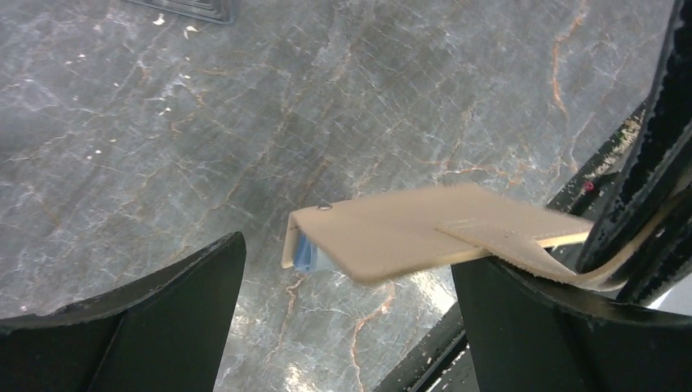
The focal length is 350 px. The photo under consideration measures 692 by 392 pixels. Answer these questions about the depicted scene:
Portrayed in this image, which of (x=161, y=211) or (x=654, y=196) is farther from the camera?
(x=161, y=211)

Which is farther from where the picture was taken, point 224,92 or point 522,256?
point 224,92

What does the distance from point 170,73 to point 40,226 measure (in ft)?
0.494

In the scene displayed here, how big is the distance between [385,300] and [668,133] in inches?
10.41

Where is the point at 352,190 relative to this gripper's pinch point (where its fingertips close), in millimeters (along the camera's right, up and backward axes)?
(3, 24, -161)

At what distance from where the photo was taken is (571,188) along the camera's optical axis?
0.363 metres

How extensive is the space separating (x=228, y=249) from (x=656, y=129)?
0.122m

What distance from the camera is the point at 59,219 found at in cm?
26.0

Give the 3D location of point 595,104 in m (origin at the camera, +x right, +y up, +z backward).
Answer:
(0.263, 0.101, -0.378)

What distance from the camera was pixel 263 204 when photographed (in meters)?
0.293

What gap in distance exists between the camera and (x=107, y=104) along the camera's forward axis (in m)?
0.275

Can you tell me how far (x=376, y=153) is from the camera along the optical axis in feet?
1.045

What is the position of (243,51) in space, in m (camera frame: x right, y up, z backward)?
(-0.093, 0.125, -0.302)

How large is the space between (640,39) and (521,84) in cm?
17.4

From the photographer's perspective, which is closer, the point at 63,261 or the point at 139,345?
the point at 139,345

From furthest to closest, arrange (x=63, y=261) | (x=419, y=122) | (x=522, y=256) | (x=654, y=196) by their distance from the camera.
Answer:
1. (x=419, y=122)
2. (x=63, y=261)
3. (x=522, y=256)
4. (x=654, y=196)

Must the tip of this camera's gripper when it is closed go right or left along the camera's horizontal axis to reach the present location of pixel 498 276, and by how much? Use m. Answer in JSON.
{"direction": "right", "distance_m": 0.044}

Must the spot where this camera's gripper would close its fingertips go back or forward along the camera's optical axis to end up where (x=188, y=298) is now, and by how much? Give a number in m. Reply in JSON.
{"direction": "back", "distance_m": 0.053}

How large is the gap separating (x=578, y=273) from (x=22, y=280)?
338 mm

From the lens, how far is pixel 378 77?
1.070 ft

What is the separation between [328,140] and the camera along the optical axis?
1.018 feet

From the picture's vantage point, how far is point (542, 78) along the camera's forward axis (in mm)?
366

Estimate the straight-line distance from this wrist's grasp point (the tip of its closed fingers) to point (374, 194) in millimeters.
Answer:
168

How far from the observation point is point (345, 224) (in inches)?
5.95

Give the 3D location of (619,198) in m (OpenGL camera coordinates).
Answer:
(0.057, 0.000, -0.074)

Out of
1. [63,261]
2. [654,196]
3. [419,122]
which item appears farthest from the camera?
[419,122]

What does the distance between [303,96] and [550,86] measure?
0.846 ft
